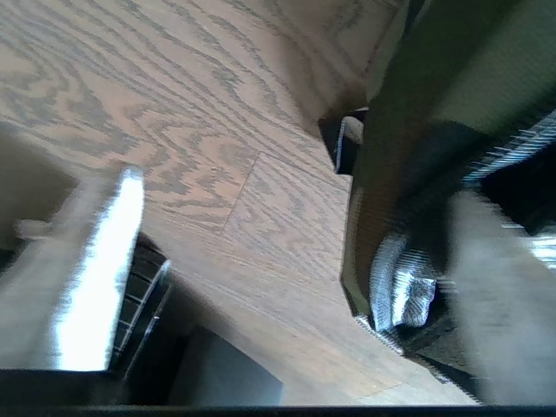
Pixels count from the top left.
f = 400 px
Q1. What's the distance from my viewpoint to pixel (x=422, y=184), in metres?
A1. 0.109 metres

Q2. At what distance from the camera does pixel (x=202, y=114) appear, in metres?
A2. 0.291 metres

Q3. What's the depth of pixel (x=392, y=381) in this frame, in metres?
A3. 0.557 metres

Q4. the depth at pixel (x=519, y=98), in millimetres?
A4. 98 millimetres

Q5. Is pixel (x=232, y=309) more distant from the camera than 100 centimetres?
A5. No

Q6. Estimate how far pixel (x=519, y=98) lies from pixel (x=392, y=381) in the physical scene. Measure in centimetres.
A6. 53.7 centimetres

